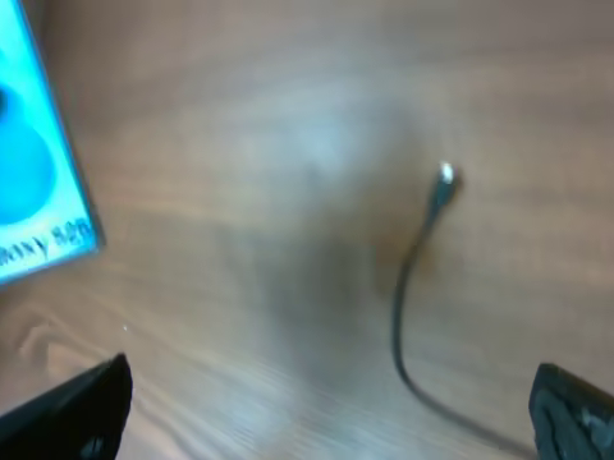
Centering the tool tip on the phone at pixel [9, 187] calls for a sideways translation of 6.1 inches left.
Moving straight along its axis, the tool tip reaches the level of the phone at pixel [9, 187] after 4.5 inches.
